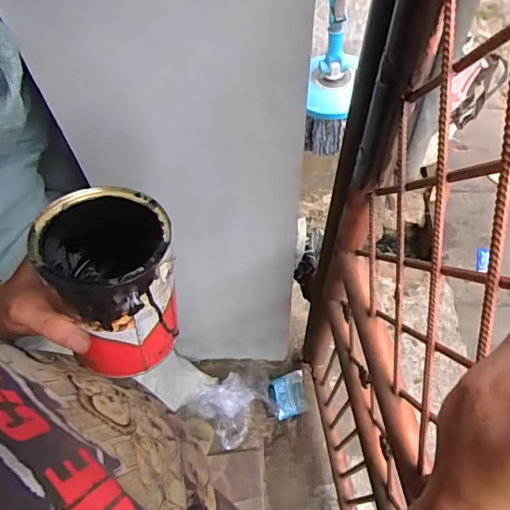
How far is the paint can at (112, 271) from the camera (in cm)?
37.0
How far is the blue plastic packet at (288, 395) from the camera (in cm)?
142.6
